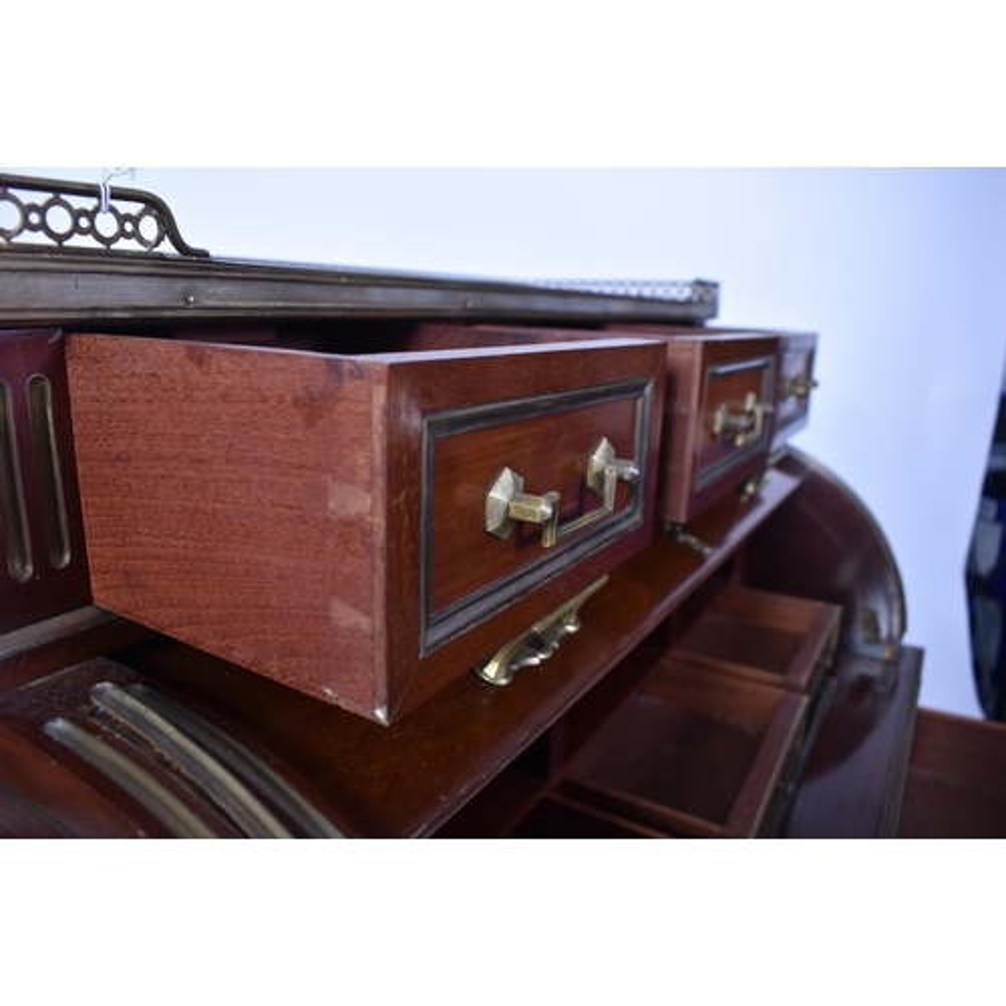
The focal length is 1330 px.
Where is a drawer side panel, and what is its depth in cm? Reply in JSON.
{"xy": [236, 501], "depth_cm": 65.3}
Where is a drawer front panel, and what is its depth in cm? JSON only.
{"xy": [542, 469], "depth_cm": 73.5}
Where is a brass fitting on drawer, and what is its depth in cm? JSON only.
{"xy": [548, 504], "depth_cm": 69.2}
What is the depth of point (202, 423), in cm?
65.4
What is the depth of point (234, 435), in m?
0.644
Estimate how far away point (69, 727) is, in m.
0.680
